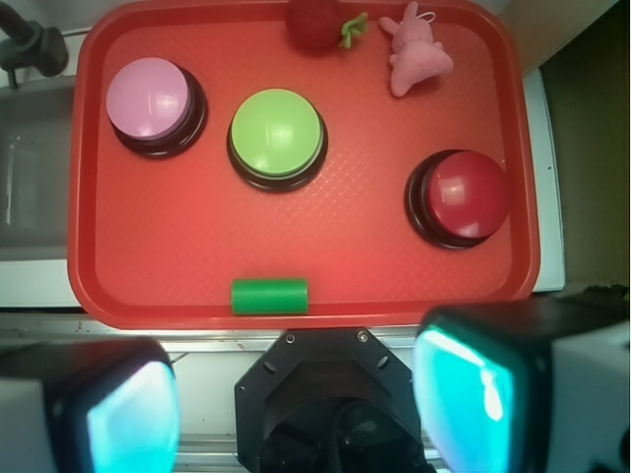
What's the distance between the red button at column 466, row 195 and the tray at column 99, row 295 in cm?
31.8 centimeters

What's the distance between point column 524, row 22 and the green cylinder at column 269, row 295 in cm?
33.4 centimeters

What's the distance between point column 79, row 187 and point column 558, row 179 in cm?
44.5 centimeters

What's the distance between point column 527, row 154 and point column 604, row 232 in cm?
9.3 centimeters

